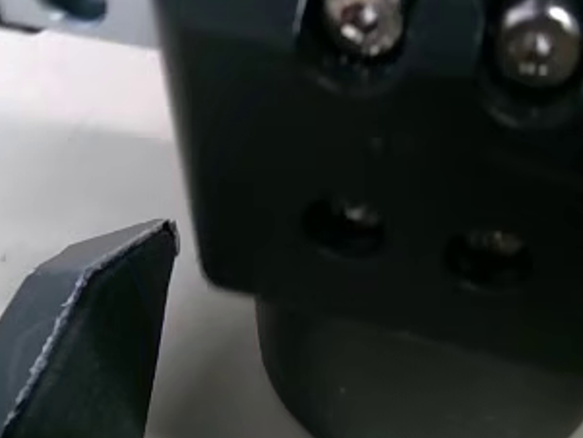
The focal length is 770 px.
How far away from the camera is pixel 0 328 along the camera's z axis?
0.070 meters

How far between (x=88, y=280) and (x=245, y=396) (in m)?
0.031

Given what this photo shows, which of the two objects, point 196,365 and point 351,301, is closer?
point 351,301

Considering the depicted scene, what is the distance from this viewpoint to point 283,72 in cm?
5.0

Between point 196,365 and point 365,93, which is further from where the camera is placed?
point 196,365

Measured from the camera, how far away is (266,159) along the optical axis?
0.178 ft

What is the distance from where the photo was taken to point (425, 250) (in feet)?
0.179

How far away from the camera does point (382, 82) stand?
49 mm

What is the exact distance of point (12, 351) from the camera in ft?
0.221

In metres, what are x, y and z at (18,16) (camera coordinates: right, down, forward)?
(-0.022, -0.017, 0.065)

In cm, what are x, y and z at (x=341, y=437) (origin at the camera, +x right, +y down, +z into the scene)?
(0.6, 2.5, 8.8)

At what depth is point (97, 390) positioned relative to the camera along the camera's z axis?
73 millimetres

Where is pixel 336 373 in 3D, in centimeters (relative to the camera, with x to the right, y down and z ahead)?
(0.5, 1.6, 8.2)

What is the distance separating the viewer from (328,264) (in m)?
0.058

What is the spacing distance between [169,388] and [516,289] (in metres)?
0.057

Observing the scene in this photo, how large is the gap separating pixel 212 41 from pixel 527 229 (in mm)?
25

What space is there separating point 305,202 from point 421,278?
0.034 ft

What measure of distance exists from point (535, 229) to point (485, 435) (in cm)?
3.8

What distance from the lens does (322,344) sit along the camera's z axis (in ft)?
0.262
